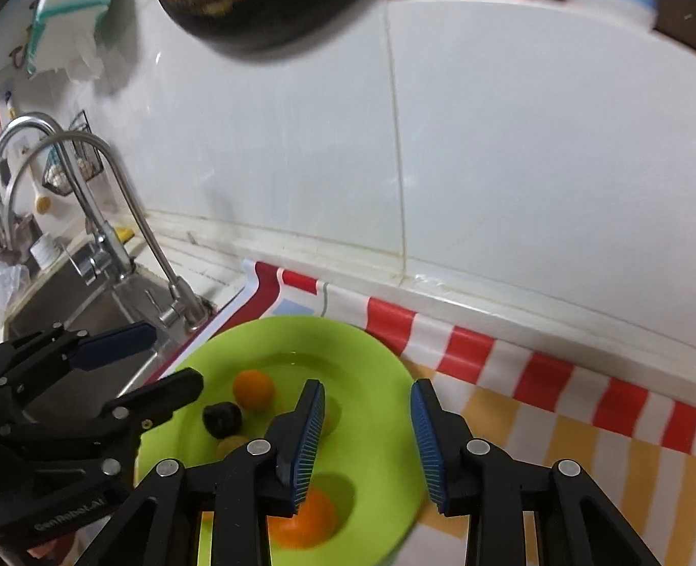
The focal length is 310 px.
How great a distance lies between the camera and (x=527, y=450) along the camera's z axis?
0.527 ft

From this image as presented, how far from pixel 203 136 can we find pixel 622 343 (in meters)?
0.404

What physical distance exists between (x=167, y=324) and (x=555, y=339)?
1.152ft

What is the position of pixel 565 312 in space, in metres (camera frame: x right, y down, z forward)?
(0.150, 0.018, 0.179)

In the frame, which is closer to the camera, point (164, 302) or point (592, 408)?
point (592, 408)

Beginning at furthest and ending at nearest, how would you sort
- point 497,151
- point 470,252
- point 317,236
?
point 317,236 → point 470,252 → point 497,151

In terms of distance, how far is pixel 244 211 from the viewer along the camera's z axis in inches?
12.23

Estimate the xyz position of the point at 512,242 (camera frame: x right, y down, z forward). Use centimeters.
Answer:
(10.3, -2.7, 17.7)

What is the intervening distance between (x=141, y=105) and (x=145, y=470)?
0.398 metres

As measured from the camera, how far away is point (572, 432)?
160 mm

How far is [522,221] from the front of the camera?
0.540 ft

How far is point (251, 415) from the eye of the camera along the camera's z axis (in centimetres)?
20.8

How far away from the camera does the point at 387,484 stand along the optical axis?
153 millimetres

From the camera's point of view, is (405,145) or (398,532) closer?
(398,532)

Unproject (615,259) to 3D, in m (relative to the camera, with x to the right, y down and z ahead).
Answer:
(0.160, -0.018, 0.137)

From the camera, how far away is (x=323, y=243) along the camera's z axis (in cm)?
27.5

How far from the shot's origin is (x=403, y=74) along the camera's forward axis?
0.483 ft

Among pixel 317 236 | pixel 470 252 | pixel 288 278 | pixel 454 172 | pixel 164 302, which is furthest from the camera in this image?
pixel 164 302

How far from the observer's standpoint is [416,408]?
0.332 feet

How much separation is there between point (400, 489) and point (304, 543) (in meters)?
0.063

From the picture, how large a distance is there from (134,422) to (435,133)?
0.674 feet

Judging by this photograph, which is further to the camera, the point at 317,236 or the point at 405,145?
the point at 317,236

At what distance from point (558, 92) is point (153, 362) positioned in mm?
414
